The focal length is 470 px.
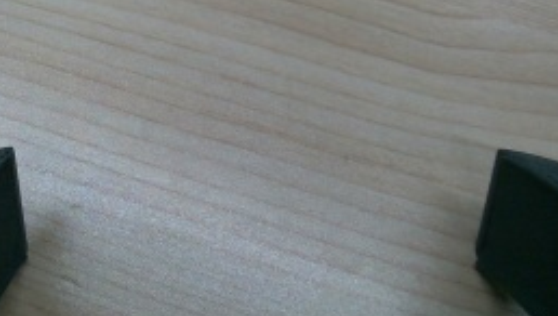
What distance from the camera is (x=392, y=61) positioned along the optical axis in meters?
0.120

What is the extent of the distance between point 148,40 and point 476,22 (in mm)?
85

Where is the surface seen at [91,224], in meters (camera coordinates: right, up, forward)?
(-0.039, -0.014, 0.095)

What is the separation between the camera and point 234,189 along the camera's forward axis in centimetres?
10.2

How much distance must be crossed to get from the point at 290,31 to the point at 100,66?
0.049m

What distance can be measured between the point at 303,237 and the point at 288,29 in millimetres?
53

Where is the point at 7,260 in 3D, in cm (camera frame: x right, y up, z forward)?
(-4.5, -1.7, 7.3)

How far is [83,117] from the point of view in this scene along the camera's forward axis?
0.104 metres

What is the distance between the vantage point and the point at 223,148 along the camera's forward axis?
105mm

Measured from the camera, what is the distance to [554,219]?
77 mm

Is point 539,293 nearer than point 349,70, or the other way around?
point 539,293

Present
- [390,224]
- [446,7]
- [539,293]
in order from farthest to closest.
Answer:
1. [446,7]
2. [390,224]
3. [539,293]

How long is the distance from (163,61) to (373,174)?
0.183 ft

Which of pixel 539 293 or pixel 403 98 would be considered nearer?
pixel 539 293

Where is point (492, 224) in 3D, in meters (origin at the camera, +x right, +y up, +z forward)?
(0.037, -0.011, 0.089)

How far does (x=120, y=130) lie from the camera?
4.08 inches

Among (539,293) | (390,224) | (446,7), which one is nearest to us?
(539,293)

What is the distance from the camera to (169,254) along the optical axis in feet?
0.312

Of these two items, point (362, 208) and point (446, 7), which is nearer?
point (362, 208)

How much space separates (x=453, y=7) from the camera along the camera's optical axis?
13.0 cm

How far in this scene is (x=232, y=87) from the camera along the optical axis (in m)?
0.112
